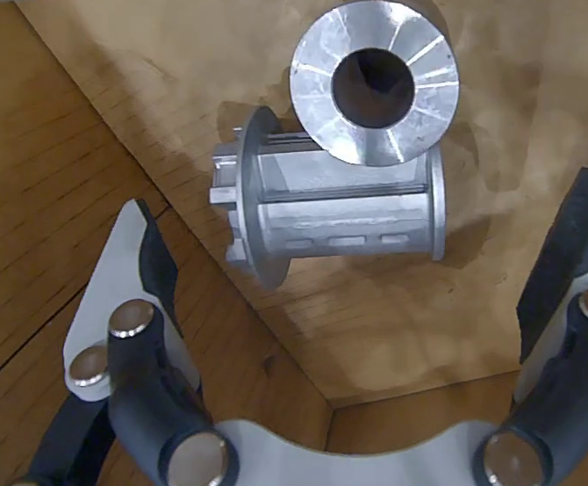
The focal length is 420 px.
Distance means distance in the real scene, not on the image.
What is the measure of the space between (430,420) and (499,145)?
141mm

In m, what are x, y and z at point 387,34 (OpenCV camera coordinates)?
(0.021, -0.048, 0.092)

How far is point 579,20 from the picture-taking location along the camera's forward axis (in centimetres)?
10.8

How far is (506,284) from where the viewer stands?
17.7 centimetres

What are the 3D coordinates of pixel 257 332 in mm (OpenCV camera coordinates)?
(-17, 44, 225)

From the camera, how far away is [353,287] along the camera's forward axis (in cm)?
20.2

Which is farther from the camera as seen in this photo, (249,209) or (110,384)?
(249,209)

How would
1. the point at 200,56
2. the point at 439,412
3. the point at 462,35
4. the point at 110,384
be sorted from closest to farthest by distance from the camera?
the point at 110,384 → the point at 462,35 → the point at 200,56 → the point at 439,412

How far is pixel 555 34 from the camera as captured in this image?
4.44 inches

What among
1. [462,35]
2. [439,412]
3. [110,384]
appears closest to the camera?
[110,384]

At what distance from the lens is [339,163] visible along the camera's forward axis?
11.8 cm

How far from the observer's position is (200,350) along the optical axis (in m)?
0.195

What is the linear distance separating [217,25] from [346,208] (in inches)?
3.28

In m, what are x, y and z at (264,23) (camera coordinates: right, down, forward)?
(-0.012, -0.074, 0.140)

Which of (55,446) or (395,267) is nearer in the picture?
(55,446)

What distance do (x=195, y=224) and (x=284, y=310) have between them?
0.196 feet

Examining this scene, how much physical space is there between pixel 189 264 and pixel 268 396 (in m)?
0.073

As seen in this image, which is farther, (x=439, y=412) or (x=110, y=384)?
(x=439, y=412)

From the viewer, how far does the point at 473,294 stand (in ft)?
0.608

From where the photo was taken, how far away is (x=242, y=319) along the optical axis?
21.8 cm

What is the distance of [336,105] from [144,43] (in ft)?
0.313

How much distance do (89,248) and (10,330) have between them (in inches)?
1.37

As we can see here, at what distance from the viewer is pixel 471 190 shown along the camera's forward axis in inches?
6.12
